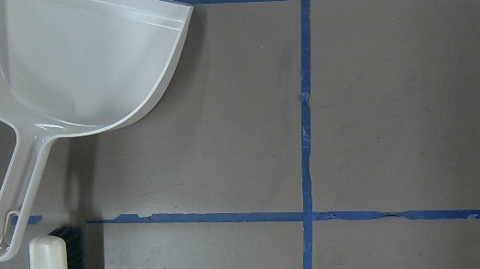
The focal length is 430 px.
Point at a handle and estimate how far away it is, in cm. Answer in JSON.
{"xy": [2, 241], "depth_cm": 40.4}
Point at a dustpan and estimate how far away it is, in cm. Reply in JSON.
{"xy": [67, 59], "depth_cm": 46.7}
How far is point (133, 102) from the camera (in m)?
0.467
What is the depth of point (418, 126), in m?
0.455
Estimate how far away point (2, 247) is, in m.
0.403
